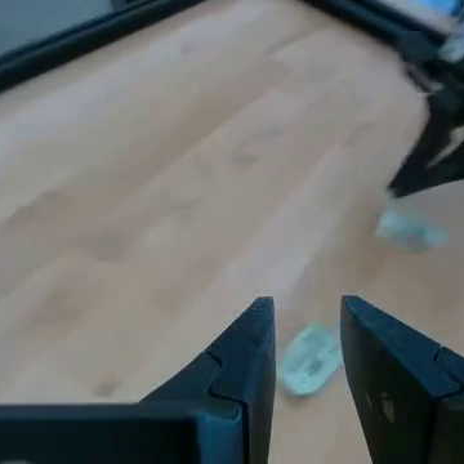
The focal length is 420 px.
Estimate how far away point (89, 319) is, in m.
0.251
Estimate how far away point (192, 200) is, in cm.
32.4
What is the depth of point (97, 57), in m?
0.403
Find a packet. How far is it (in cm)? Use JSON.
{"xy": [308, 358], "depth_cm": 26.3}
